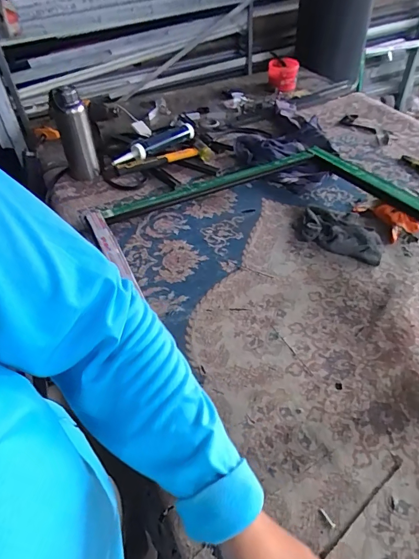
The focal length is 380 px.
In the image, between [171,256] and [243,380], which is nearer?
[243,380]

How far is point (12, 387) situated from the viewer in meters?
0.297

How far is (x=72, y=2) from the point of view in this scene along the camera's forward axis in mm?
1498

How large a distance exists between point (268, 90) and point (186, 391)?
64.57 inches

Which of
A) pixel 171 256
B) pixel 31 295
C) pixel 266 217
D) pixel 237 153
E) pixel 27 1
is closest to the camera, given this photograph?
pixel 31 295

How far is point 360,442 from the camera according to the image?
588 mm

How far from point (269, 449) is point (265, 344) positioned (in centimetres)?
19.4

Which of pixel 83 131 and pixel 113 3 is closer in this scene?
pixel 83 131

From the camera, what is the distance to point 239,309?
0.780m

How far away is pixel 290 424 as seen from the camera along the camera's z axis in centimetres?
60.8

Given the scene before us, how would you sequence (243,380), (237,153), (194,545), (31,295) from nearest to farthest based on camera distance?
1. (31,295)
2. (194,545)
3. (243,380)
4. (237,153)

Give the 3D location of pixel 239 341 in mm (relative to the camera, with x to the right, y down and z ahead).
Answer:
(57, 117, 727)

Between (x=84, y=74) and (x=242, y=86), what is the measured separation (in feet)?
2.612

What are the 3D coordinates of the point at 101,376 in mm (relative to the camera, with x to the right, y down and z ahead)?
(-96, 87, 344)

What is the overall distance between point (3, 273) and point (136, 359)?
0.132 meters

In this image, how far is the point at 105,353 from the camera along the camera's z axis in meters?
0.336

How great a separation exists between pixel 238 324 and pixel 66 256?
1.615 ft

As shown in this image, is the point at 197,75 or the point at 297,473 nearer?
the point at 297,473

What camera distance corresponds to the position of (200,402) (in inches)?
13.62

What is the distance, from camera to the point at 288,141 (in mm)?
1212

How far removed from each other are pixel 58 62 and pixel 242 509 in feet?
6.949

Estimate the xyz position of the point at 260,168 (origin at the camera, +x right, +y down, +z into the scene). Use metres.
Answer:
(0.151, -0.327, 1.138)

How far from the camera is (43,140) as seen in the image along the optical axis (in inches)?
52.38
